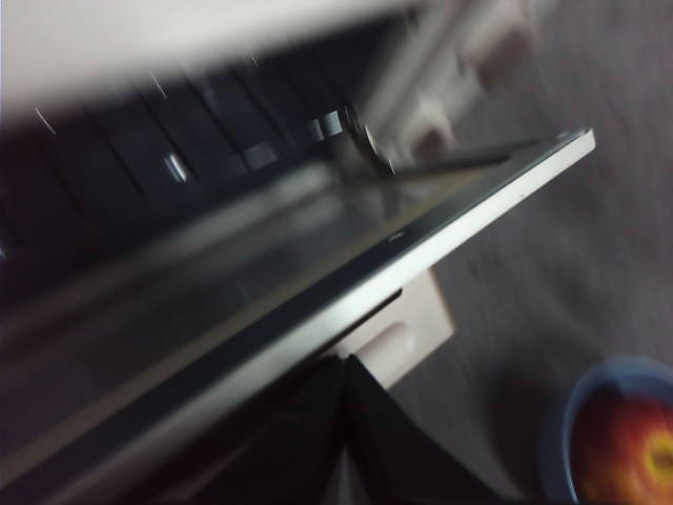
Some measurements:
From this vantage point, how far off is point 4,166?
25.7 cm
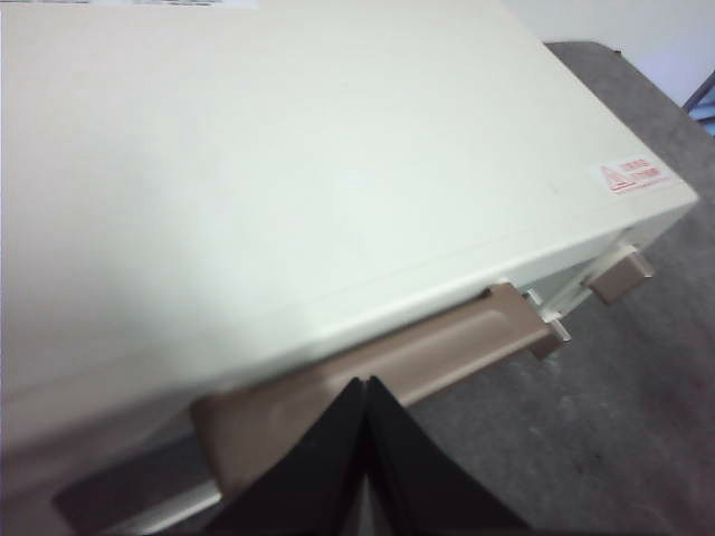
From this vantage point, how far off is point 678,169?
73.9 cm
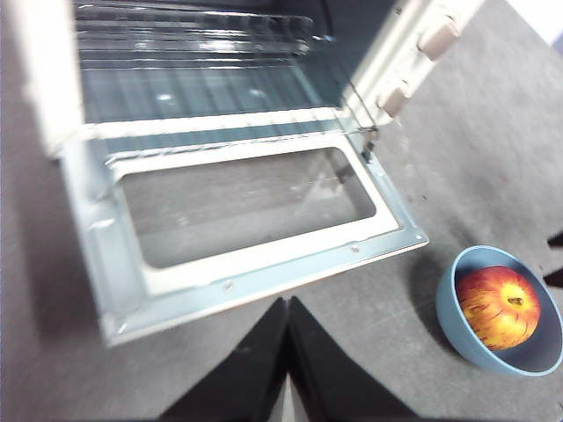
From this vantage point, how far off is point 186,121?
34.8 cm
